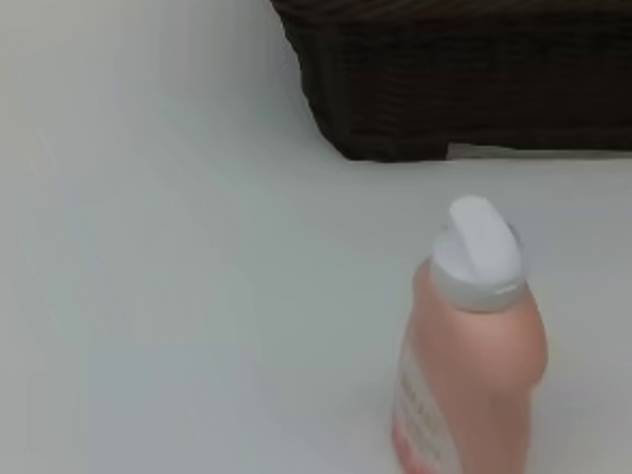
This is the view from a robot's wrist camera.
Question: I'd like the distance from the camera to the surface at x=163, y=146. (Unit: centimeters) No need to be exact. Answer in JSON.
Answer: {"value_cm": 56}

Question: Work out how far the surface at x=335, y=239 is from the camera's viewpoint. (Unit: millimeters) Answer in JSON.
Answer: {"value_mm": 523}

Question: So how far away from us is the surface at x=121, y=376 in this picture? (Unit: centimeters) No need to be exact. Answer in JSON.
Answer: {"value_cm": 47}

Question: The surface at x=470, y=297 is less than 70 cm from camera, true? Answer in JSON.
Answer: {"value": true}

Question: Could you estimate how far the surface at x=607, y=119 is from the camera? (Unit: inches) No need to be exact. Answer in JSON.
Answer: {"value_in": 21}

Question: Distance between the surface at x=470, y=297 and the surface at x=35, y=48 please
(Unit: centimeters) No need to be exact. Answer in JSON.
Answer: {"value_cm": 32}

